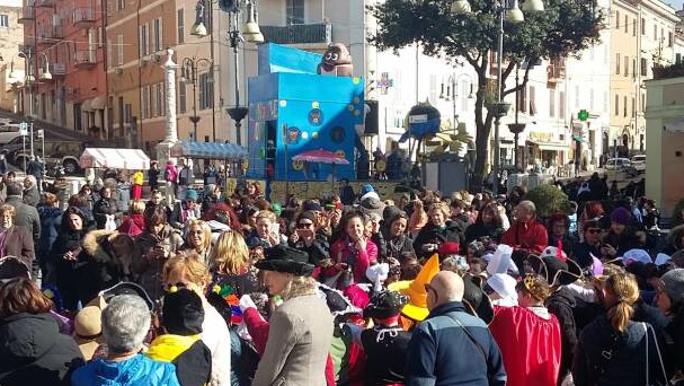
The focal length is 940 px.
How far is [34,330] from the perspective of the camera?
4.38 metres

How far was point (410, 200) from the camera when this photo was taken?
1265 cm

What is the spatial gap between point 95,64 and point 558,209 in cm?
4926

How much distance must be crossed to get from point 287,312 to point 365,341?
78cm

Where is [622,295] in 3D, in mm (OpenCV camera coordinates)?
(1453, 528, 4829)

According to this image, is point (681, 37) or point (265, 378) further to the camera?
point (681, 37)

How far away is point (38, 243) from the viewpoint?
11135mm

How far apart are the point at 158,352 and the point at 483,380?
1611 mm

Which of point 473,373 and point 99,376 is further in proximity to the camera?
point 473,373

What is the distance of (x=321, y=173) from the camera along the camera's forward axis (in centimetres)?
2628

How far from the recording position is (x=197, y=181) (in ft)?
109

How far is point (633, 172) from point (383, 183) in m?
17.7

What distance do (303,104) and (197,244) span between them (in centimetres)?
1821

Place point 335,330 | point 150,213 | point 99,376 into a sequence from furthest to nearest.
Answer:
point 150,213
point 335,330
point 99,376

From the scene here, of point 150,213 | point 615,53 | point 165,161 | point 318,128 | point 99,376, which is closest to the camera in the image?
point 99,376

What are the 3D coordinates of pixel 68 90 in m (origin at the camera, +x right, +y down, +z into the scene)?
(-18.74, -6.97, 65.30)

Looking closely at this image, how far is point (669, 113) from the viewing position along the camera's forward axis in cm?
2790

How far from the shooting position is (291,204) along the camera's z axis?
49.2ft

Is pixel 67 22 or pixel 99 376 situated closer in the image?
pixel 99 376

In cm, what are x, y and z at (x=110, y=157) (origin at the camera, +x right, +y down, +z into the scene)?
(-863, -132, 3551)

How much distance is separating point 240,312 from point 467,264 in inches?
81.4

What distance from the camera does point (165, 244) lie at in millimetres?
7913

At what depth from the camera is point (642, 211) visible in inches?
612
